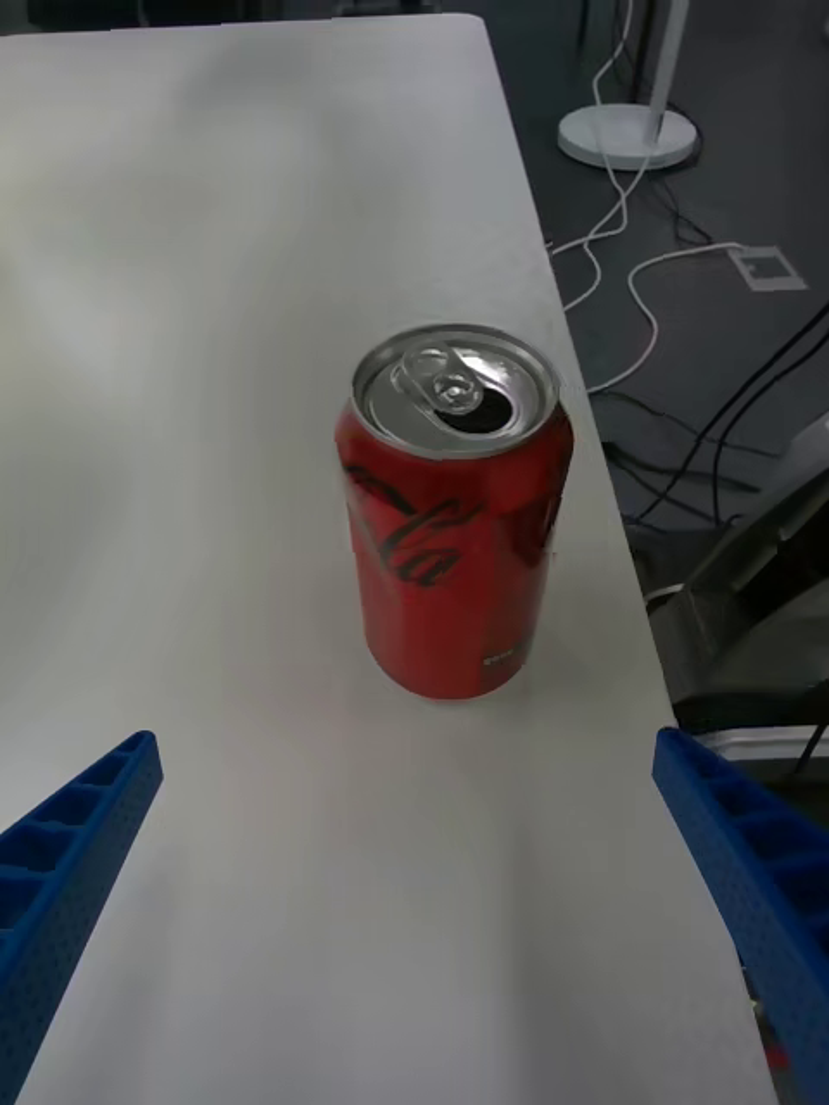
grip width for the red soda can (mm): 60
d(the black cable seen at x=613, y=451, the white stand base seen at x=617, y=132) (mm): 1529
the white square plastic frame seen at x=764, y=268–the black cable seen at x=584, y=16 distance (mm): 2104
